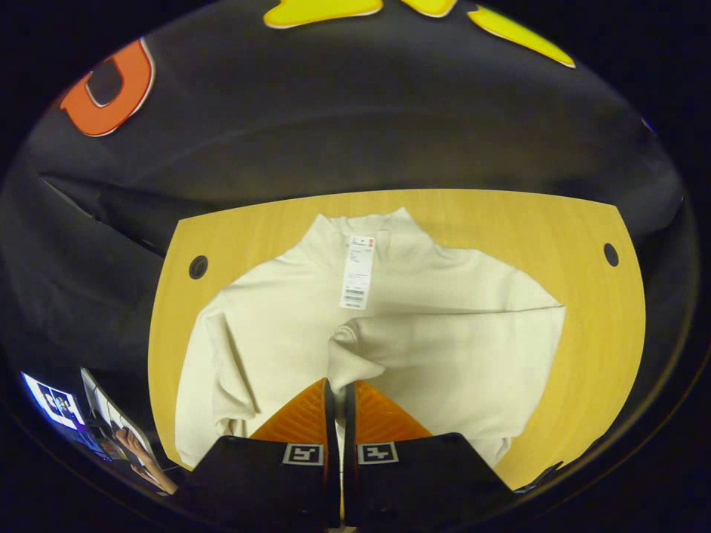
**Question:** What is the depth value of the cream long-sleeved garment seen at (457,348)?
**Answer:** That's 272 millimetres.

**Question:** Of the surface at (276,237) and the surface at (434,383), which lies nearer to the camera?
**Answer:** The surface at (434,383) is nearer the lens.

**Question:** From where this photo was taken, how far away is the surface at (181,285)?
**Answer:** Depth: 425 millimetres.

**Question:** Tell me: the surface at (435,141) or the surface at (386,430), which is nearer the camera?
**Answer:** It looks like the surface at (386,430) is nearer.

**Question:** I'd like the distance from the camera to the surface at (499,329).
**Answer:** Depth: 273 millimetres.

